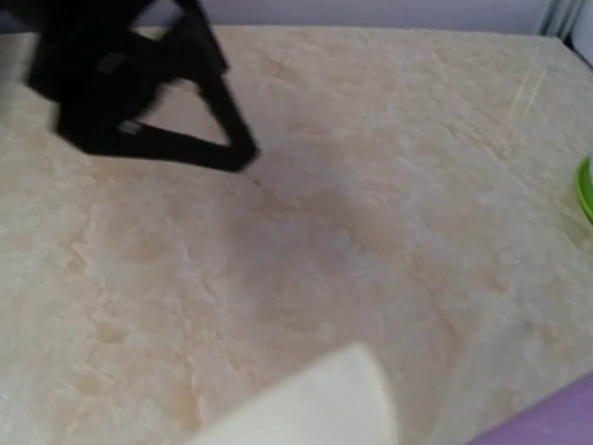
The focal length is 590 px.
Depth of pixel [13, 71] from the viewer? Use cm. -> 51.8 cm
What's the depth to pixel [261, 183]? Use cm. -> 45.3 cm
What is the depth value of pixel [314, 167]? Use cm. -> 47.5 cm
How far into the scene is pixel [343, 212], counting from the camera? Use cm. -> 44.4 cm
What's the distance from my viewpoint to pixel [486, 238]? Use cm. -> 44.4 cm
